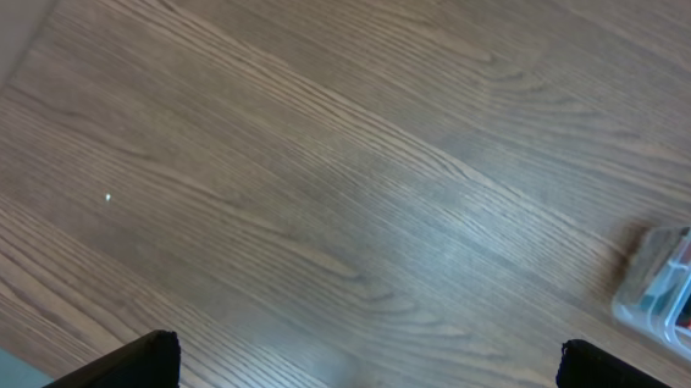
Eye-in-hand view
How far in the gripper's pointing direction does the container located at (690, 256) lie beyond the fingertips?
The remaining forward travel before the fingers are even with the container is 8.7 in.
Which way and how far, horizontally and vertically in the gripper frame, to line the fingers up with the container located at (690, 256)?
The sideways and vertical offset from the gripper's axis to the container located at (690, 256) is 11.1 in to the right and 4.4 in down.
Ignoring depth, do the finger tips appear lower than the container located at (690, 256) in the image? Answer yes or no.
Yes.
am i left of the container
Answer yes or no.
Yes.
